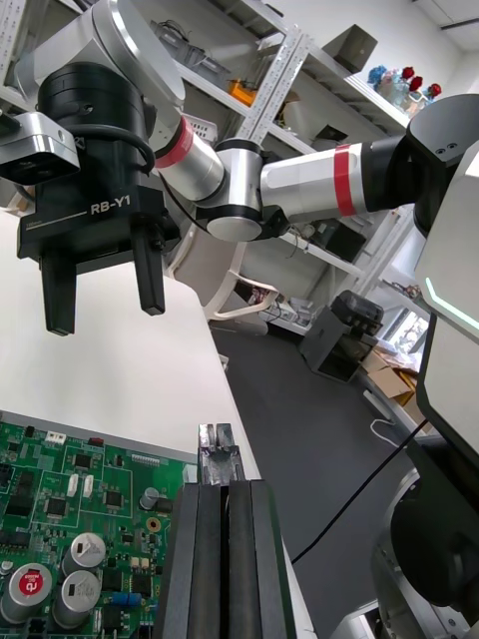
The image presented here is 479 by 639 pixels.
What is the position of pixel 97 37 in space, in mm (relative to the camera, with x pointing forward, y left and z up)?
(297, 107, 216)

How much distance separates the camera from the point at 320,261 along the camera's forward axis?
3.956 metres

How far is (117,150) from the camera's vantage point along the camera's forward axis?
0.930 ft

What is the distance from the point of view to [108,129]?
0.912ft

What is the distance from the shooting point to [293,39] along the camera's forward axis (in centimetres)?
248.6

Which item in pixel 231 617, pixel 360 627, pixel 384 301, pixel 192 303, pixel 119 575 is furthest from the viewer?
pixel 384 301

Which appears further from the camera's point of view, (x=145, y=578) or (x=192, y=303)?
(x=192, y=303)

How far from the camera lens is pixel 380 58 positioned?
3.103 m

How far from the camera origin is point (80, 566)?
0.619 ft

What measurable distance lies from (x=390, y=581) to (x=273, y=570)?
595 mm

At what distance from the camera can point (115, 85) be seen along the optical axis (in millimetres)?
307

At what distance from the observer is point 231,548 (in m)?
0.082

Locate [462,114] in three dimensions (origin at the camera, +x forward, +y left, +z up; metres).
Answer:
(0.436, -0.255, 0.229)

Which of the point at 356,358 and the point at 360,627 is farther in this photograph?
the point at 356,358

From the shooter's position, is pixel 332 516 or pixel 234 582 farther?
pixel 332 516

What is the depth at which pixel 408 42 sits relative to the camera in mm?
3120

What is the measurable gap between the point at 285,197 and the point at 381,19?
135.46 inches

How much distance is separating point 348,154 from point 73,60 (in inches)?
13.00

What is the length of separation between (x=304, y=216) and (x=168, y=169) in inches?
7.68

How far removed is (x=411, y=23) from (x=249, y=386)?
3.118 metres

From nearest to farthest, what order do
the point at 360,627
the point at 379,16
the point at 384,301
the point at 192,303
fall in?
1. the point at 360,627
2. the point at 192,303
3. the point at 379,16
4. the point at 384,301

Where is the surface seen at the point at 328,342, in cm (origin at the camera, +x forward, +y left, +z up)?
(358.6, -84.8, -23.0)

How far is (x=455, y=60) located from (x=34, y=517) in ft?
14.155
